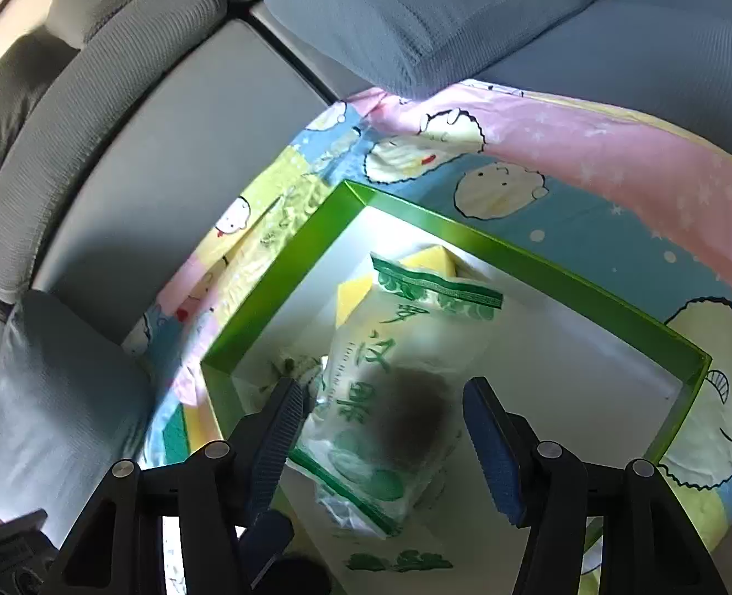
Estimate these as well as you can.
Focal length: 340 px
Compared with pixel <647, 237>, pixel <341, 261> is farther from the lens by 119 millimeters.
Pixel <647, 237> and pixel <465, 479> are 202 millimeters apart.
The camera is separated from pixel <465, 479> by 157 millimeters.
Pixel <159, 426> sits 406 millimeters from the camera.
